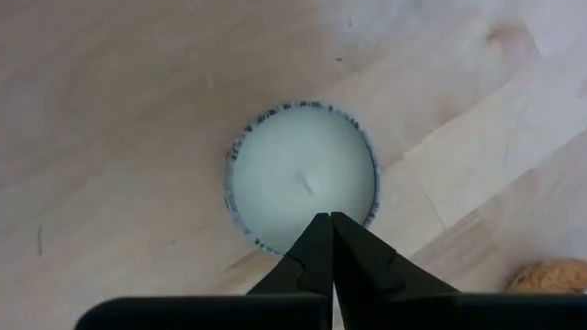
Which lies at a shorter distance from the camera: the spot at pixel (411, 241) or the spot at pixel (71, 244)? Reply in plain English.
The nearer one is the spot at pixel (71, 244).

depth of the spot at pixel (274, 181)
(in inches) Round it. Reply in plain English.
That's 5 inches.

Distance from the spot at pixel (573, 92) to the spot at pixel (411, 241) in inches? Round it. Reply in plain English.
~5 inches

